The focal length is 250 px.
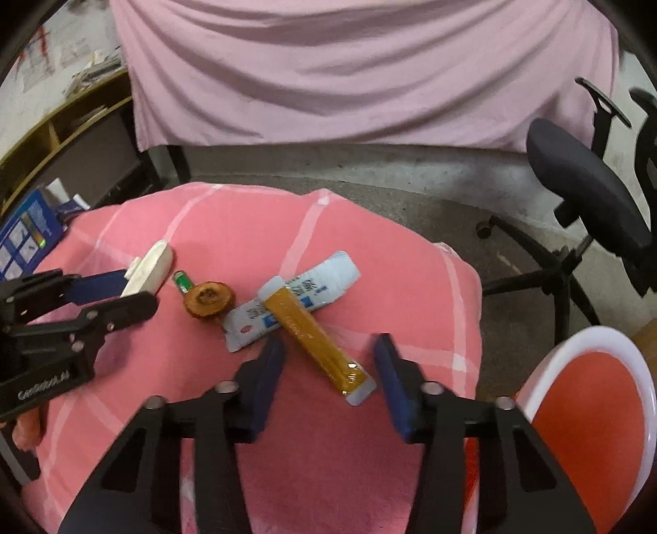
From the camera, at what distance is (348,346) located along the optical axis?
118 mm

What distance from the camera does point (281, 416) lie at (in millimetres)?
96

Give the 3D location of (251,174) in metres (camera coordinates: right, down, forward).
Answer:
(-0.352, -0.463, 1.084)

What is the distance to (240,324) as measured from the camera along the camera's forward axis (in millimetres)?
126

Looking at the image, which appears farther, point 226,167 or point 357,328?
point 226,167

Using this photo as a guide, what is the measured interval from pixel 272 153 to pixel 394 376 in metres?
1.065

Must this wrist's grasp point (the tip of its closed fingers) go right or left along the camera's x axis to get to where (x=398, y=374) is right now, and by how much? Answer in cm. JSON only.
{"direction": "right", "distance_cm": 2.5}

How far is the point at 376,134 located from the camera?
0.726m

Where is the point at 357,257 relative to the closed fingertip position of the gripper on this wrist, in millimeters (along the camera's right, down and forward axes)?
(17, -46, 18)

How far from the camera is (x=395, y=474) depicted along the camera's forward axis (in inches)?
3.05

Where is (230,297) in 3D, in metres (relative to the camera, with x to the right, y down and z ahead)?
(-0.053, 0.013, 0.132)

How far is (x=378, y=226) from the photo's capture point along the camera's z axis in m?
0.164

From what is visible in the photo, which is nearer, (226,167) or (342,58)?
(342,58)

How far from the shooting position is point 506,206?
83.8 cm

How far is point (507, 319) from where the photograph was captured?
0.625 m

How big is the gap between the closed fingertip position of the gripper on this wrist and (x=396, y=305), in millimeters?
41

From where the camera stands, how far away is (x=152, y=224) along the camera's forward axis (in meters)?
0.173

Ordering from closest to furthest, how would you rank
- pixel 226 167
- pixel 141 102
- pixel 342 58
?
pixel 342 58, pixel 141 102, pixel 226 167

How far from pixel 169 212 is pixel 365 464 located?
0.218 meters

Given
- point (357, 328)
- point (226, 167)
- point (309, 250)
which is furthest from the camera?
point (226, 167)

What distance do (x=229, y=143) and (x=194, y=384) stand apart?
3.171 ft

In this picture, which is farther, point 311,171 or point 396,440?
point 311,171

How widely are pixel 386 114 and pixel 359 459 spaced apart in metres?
0.832

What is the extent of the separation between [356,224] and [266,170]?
3.368 feet

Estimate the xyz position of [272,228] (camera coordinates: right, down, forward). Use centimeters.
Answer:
(-3.5, -3.0, 16.2)

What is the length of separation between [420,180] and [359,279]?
3.029ft

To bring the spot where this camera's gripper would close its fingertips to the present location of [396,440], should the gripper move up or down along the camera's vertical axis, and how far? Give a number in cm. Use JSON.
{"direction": "down", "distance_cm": 3.4}
